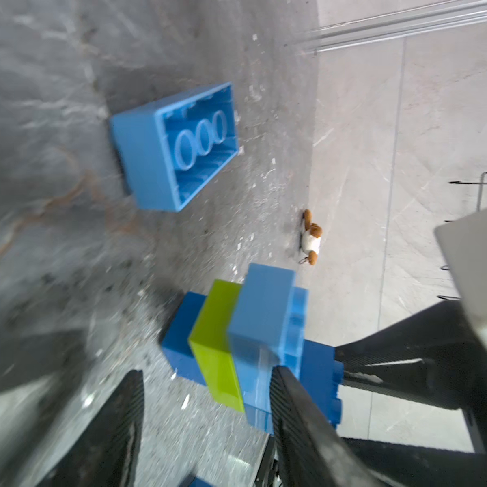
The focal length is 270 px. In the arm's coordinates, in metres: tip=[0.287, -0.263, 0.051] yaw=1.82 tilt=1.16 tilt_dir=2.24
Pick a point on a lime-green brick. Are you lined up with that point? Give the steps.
Lime-green brick: pixel (210, 343)
Going straight down, the gripper lands at: (124, 361)
Gap right in the picture ~ 0.021 m
Gap up in the picture ~ 0.004 m
Picture right, in the arm's axes = (cos(yaw), sin(yaw)) = (cos(1.82), sin(1.82)) = (-0.247, 0.969)
Picture up, in the arm's axes = (-sin(yaw), cos(yaw)) = (-0.969, -0.247)
Move = gap right * picture right + gap up * picture up = 0.021 * (-0.247, 0.969) + 0.004 * (-0.969, -0.247) = (-0.009, 0.019) m
Target = tip + move = (0.287, -0.263) + (-0.009, 0.019) = (0.278, -0.244) m
Distance to move = sqrt((-0.009)**2 + 0.019**2) = 0.021 m
Lined up (within 0.02 m)? 0.021 >= 0.02, so no
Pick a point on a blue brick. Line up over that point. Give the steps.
Blue brick: pixel (158, 156)
Going straight down, the gripper lands at: (124, 361)
Gap right in the picture ~ -0.007 m, after correcting for the viewing angle (in raw pixels, the point is right of the landing spot)
Gap up in the picture ~ 0.074 m
Picture right, in the arm's axes = (cos(yaw), sin(yaw)) = (cos(1.82), sin(1.82)) = (-0.247, 0.969)
Picture up, in the arm's axes = (-sin(yaw), cos(yaw)) = (-0.969, -0.247)
Move = gap right * picture right + gap up * picture up = -0.007 * (-0.247, 0.969) + 0.074 * (-0.969, -0.247) = (-0.070, -0.025) m
Target = tip + move = (0.287, -0.263) + (-0.070, -0.025) = (0.217, -0.288) m
Distance to move = sqrt((-0.070)**2 + (-0.025)**2) = 0.074 m
Lined up before moving (within 0.02 m)? 0.074 >= 0.02, so no
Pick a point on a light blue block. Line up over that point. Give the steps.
Light blue block: pixel (269, 315)
Going straight down, the gripper lands at: (124, 361)
Gap right in the picture ~ 0.025 m
Gap up in the picture ~ 0.018 m
Picture right, in the arm's axes = (cos(yaw), sin(yaw)) = (cos(1.82), sin(1.82)) = (-0.247, 0.969)
Picture up, in the arm's axes = (-sin(yaw), cos(yaw)) = (-0.969, -0.247)
Move = gap right * picture right + gap up * picture up = 0.025 * (-0.247, 0.969) + 0.018 * (-0.969, -0.247) = (-0.024, 0.020) m
Target = tip + move = (0.287, -0.263) + (-0.024, 0.020) = (0.263, -0.243) m
Distance to move = sqrt((-0.024)**2 + 0.020**2) = 0.031 m
Lined up before moving (within 0.02 m)? 0.031 >= 0.02, so no
